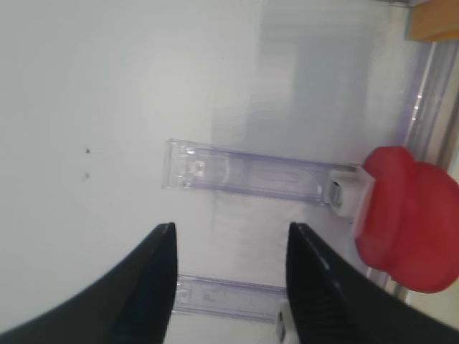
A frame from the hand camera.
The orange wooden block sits 21.2 centimetres from the camera.
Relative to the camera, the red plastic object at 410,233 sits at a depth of 19.2 centimetres.
